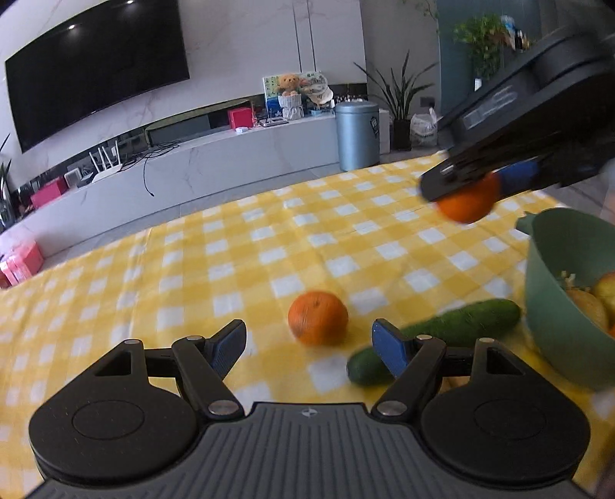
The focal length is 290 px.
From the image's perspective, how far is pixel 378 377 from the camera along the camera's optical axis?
174mm

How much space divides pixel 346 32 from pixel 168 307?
1.996m

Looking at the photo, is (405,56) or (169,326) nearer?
(169,326)

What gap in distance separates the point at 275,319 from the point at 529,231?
23.4 centimetres

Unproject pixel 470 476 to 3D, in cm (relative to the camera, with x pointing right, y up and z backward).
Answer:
(3.1, -4.2, -3.6)

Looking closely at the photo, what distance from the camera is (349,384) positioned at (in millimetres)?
191

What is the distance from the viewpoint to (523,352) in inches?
7.05

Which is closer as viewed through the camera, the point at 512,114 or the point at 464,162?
the point at 512,114

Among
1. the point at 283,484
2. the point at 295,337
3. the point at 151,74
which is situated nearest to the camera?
the point at 283,484

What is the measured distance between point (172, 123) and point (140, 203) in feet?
1.724

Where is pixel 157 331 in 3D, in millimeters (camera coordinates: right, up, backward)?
(-148, -72, -246)

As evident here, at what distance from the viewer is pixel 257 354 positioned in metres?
0.221

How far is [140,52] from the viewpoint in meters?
1.062

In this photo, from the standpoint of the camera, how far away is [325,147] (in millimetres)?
1612

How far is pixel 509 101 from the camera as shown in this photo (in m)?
0.063

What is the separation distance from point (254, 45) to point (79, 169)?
1.316 m

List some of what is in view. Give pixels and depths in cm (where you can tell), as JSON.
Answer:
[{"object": "low white TV cabinet", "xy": [192, 161], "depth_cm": 138.8}, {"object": "green bowl", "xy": [557, 307]}, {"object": "grey bin", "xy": [358, 134], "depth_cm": 142.0}, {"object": "cucumber", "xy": [442, 334]}]

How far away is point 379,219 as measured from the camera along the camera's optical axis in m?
0.366
